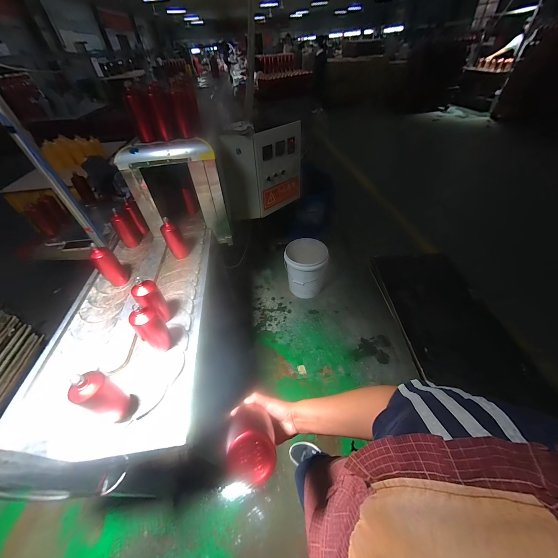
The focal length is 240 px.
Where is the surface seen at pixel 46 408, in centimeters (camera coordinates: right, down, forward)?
(-71.0, 39.5, 72.1)

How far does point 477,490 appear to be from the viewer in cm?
13.2

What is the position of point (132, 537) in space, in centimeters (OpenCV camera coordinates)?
(-59.9, 105.9, 96.6)

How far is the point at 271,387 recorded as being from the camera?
130.2 centimetres

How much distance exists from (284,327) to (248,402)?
1167mm

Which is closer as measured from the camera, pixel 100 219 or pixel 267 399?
pixel 267 399

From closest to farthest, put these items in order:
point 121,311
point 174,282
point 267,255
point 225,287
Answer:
point 121,311
point 174,282
point 225,287
point 267,255

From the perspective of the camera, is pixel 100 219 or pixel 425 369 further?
pixel 100 219

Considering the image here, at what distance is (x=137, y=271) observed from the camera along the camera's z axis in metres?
1.103

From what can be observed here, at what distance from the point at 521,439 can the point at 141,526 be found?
1454mm

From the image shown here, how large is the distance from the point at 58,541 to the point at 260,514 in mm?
838

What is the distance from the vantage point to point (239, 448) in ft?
1.145

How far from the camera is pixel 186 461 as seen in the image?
1.111m

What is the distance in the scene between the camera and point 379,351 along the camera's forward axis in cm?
150.1

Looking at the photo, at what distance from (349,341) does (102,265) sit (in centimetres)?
141.7

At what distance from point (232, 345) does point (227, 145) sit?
1116 mm

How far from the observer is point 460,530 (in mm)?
132

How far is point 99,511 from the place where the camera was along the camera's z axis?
100.6 centimetres

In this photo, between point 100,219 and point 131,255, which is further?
point 100,219

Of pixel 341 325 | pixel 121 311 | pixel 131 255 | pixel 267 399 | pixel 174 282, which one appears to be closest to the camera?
pixel 267 399

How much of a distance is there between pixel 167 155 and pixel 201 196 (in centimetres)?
22.2

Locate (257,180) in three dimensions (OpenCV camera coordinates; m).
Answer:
(-0.127, -0.585, 1.404)

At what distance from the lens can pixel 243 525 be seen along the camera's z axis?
3.230 feet
